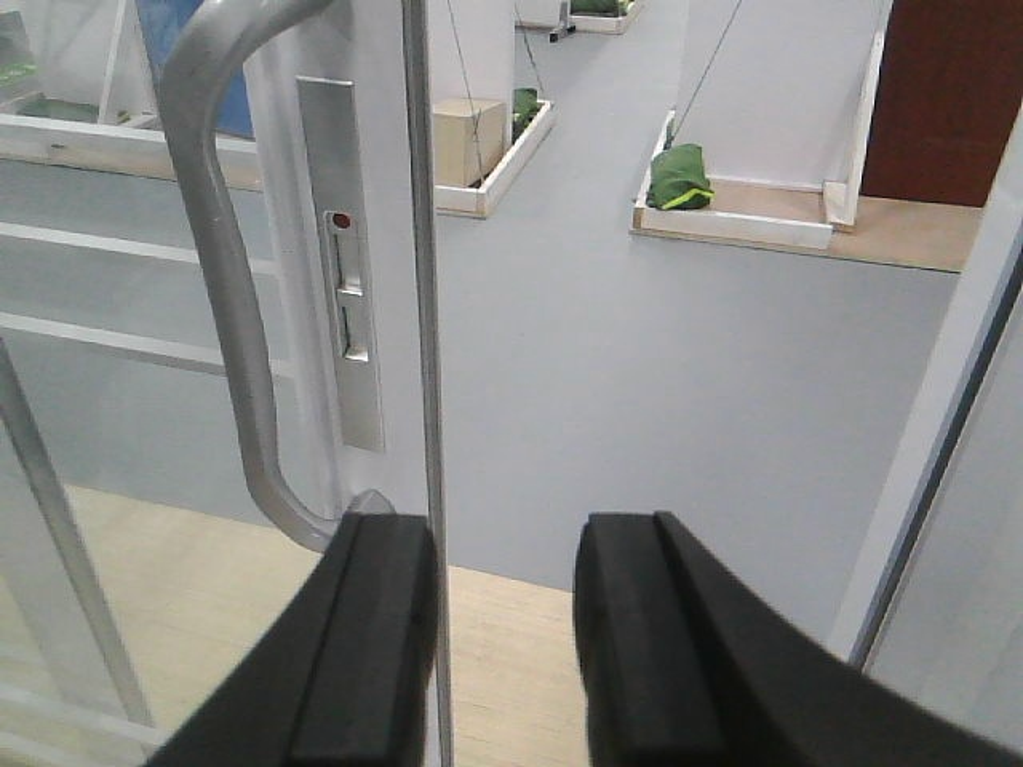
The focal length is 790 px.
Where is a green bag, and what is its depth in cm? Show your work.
Position in the image: (680, 184)
Edge pixels: (651, 178), (705, 175)
Span in the image = sqrt((705 - 651)**2 + (178 - 175)**2) = 54 px
Real span ~ 17.4 cm
Distance = focal length * real span / span in the image = 790 * 17.4 / 54 = 254.6 cm
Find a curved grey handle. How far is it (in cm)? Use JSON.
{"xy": [226, 31], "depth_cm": 27.6}
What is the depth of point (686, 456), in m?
1.670
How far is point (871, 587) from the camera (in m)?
0.436
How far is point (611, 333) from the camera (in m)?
2.054
